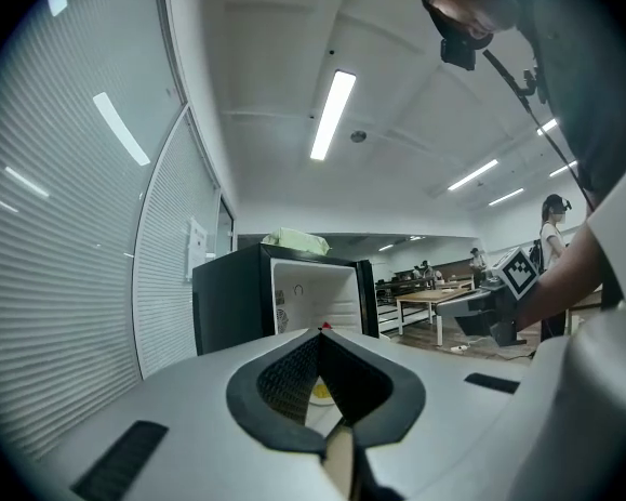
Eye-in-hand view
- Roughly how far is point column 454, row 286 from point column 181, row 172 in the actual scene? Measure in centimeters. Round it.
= 529
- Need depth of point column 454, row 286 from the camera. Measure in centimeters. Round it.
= 329
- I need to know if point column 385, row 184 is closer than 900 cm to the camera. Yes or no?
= yes
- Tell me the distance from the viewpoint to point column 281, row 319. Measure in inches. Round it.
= 20
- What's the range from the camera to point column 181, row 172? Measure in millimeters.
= 906
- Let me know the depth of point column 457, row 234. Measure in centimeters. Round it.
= 415
